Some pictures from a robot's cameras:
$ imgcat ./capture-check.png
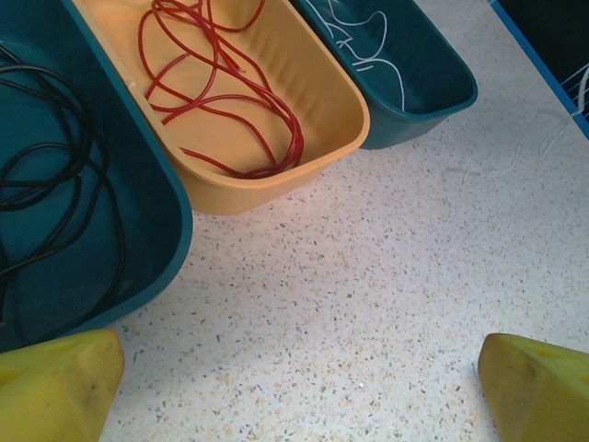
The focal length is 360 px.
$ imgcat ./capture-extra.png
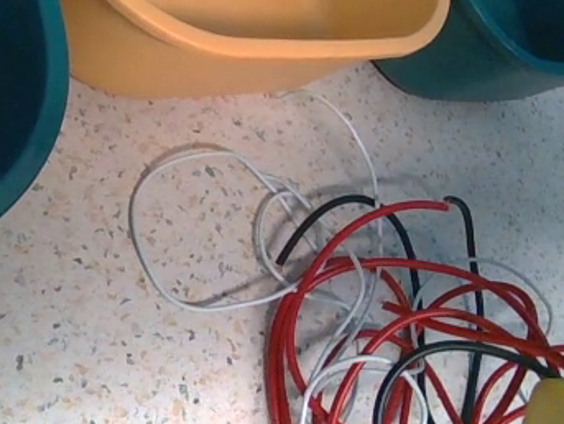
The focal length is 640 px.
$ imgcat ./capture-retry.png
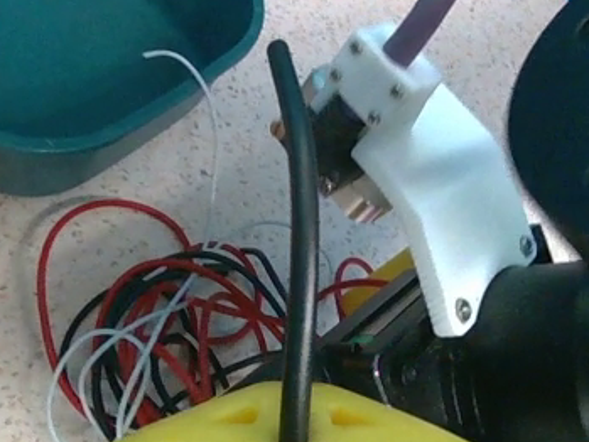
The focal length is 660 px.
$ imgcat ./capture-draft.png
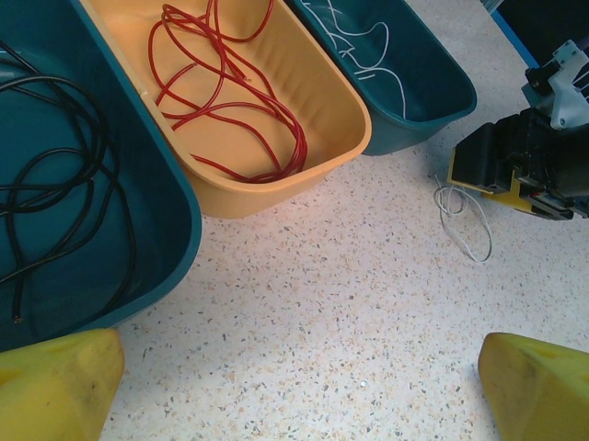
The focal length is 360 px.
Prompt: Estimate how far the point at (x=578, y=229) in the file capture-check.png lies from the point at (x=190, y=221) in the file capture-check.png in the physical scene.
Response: ~18.9 inches

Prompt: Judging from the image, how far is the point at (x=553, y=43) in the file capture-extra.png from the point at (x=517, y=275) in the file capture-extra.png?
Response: ~5.4 inches

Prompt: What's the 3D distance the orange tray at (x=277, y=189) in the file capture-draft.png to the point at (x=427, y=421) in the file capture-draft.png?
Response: ~7.8 inches

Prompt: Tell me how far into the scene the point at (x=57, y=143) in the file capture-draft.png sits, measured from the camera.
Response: ~9.6 inches

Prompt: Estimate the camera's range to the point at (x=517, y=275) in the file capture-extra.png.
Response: ~13.5 inches

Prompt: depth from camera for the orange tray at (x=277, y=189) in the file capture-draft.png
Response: ~8.7 inches

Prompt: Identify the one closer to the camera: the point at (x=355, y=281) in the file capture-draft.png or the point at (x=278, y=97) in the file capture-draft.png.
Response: the point at (x=355, y=281) in the file capture-draft.png

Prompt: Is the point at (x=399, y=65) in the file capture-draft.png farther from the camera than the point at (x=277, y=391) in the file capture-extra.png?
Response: yep

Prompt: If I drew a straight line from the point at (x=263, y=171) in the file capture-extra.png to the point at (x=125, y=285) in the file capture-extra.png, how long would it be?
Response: ~3.0 inches

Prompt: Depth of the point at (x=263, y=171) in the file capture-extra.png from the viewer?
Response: ~10.0 inches

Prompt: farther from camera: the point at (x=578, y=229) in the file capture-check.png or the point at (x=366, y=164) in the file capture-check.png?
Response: the point at (x=578, y=229) in the file capture-check.png

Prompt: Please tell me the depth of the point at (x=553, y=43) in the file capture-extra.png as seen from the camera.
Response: ~15.0 inches

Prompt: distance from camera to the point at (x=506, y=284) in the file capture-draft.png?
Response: ~13.9 inches

